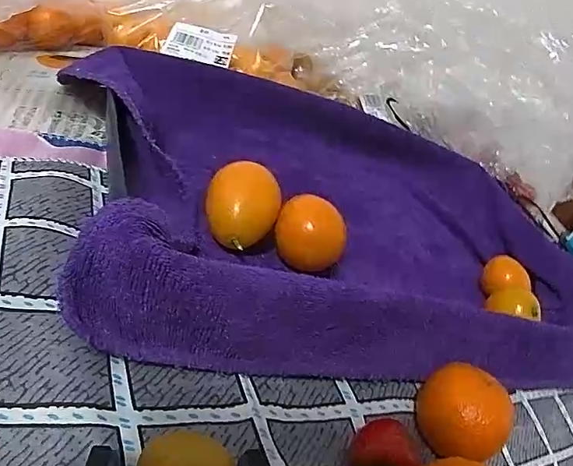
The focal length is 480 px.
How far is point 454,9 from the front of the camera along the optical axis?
1.284ft

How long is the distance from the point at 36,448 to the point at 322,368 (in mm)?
98

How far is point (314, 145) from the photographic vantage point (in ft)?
1.111

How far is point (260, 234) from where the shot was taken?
0.645 ft

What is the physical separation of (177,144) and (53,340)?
6.04 inches

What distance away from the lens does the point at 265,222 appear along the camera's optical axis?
0.643 feet

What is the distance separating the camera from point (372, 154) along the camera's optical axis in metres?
0.368

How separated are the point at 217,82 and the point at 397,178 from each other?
0.153m

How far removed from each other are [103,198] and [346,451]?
5.74 inches

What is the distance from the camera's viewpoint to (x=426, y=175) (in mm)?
392

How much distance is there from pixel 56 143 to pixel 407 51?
32.1cm

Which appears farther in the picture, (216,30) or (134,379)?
(216,30)

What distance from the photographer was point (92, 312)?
5.02 inches

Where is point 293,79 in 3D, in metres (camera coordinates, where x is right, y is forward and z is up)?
(0.011, 0.405, 0.134)

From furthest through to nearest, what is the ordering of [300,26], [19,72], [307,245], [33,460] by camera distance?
[300,26], [19,72], [307,245], [33,460]

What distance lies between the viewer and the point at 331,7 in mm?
415

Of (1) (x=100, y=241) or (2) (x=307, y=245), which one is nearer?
(1) (x=100, y=241)

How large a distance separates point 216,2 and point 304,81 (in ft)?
0.330

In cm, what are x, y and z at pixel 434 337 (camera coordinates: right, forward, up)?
(5.9, 17.8, -3.7)

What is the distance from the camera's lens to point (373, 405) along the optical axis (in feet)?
0.559

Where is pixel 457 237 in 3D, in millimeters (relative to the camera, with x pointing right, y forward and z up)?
(125, 335, 2)

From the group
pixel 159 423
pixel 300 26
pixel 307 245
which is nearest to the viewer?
pixel 159 423

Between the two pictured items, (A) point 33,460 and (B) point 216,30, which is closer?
(A) point 33,460
